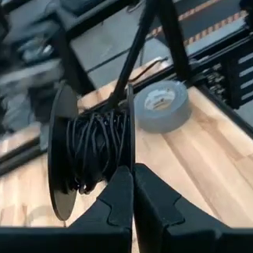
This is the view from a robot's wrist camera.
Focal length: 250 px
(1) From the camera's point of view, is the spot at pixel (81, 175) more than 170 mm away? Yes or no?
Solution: No
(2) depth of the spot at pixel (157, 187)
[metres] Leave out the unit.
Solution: 0.082
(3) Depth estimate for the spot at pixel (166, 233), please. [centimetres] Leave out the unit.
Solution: 6.1
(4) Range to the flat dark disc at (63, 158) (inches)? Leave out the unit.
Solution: 5.3
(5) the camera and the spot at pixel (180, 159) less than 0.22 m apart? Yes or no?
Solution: No
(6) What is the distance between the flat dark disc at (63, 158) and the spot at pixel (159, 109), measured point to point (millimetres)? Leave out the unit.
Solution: 470
